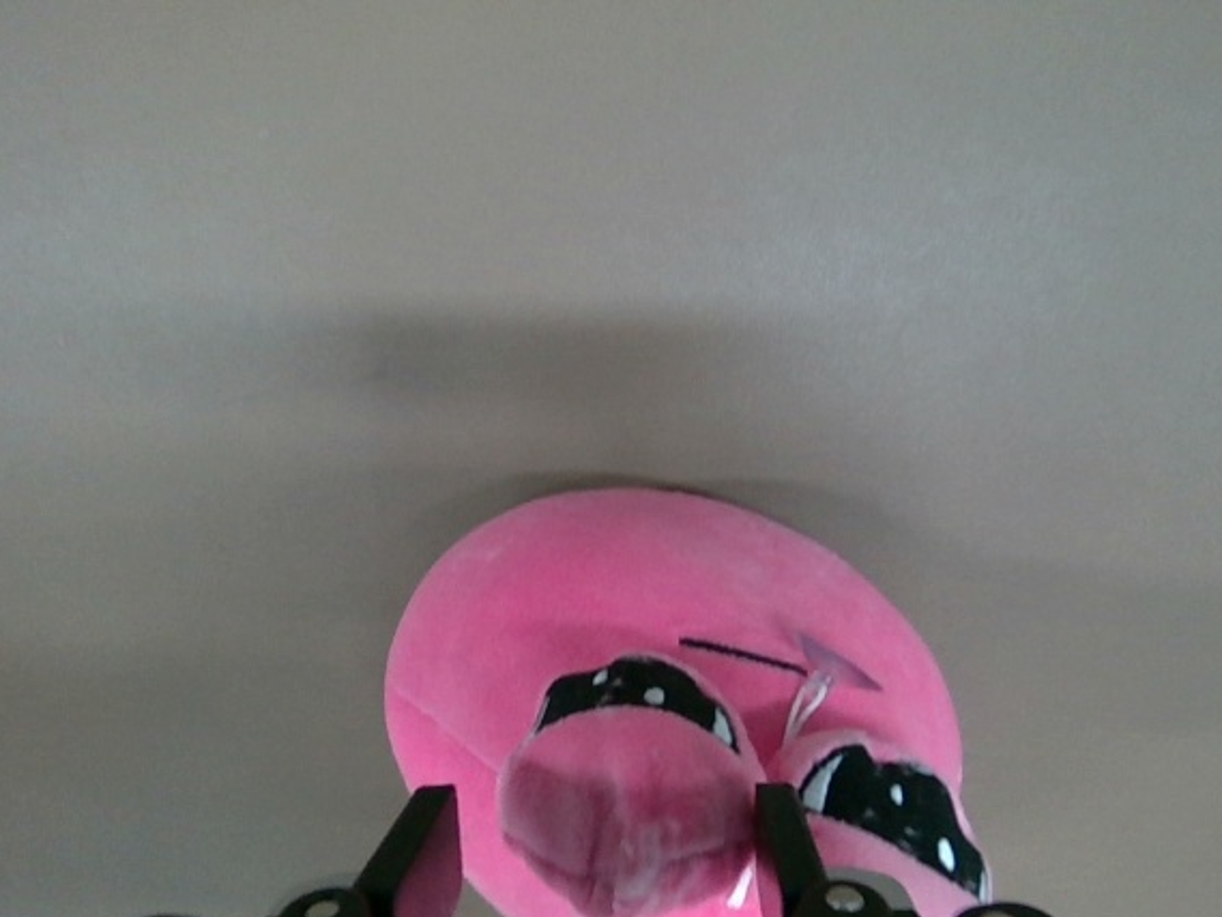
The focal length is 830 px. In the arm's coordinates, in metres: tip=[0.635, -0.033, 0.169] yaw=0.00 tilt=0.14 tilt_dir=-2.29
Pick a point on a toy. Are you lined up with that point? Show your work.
Toy: at (628, 656)
Spot straight below the gripper: (605, 821)
Gap right in the image ≈ 0.000 m
Gap up in the image ≈ 0.019 m
Image right, in the arm's axes = (cos(yaw), sin(yaw)) = (cos(0.00), sin(0.00)) = (1.000, 0.000)
Image up, in the arm's axes = (-sin(yaw), cos(yaw)) = (0.000, 1.000)
Move = gap right × image right + gap up × image up = 0.000 × (1.000, 0.000) + 0.019 × (0.000, 1.000) = (0.000, 0.019) m
Target = tip + move = (0.635, -0.033) + (0.000, 0.019) = (0.635, -0.014) m
Length of the move = √(0.000² + 0.019²) = 0.019 m
Lined up (within 0.02 m)? 0.019 < 0.02, so yes
